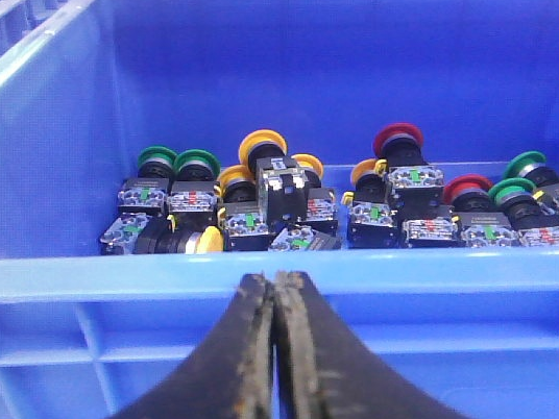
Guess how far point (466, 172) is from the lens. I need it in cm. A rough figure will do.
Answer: 47
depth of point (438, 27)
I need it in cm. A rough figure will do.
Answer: 40
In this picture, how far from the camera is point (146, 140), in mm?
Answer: 435
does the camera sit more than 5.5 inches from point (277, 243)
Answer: Yes
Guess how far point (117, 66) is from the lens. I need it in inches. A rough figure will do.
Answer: 15
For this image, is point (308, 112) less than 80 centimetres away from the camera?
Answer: Yes
